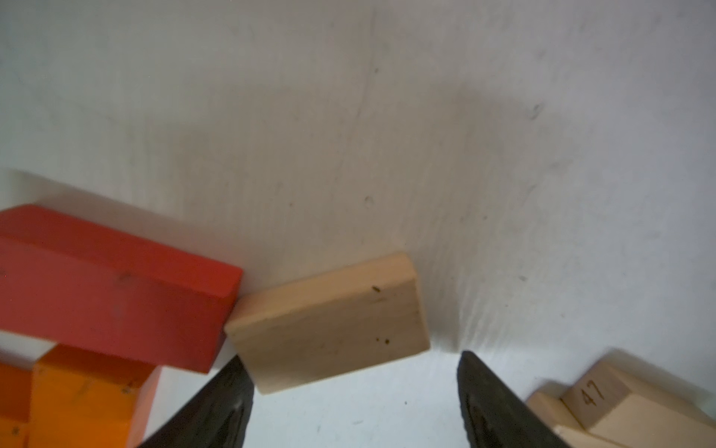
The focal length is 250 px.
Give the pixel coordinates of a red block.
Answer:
(108, 287)

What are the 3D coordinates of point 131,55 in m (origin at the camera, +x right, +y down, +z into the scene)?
(-0.053, -0.037, 0.058)

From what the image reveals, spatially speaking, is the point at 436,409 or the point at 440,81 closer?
the point at 440,81

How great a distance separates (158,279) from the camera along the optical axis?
0.216 ft

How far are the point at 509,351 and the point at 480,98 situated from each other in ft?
0.30

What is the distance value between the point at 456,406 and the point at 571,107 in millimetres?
116

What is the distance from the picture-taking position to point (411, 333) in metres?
0.08

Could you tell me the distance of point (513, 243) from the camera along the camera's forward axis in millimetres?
84

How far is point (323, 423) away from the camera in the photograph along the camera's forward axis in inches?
4.28

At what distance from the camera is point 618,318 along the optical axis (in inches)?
3.97

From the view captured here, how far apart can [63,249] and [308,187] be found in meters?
0.06

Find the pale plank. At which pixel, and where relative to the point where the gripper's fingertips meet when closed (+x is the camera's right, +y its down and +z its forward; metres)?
(329, 322), offset (-0.008, -0.023, -0.021)

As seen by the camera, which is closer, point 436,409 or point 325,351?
point 325,351

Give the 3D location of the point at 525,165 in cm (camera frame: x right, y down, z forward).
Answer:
(5.1, -1.6, 7.5)

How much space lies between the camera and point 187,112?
2.48 inches

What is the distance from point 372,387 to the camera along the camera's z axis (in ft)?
0.34

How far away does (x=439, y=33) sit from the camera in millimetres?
62

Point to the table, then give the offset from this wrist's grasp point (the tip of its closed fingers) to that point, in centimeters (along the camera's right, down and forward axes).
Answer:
(388, 116), offset (0.8, -7.8, -2.8)

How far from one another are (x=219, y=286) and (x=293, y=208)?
0.03 metres
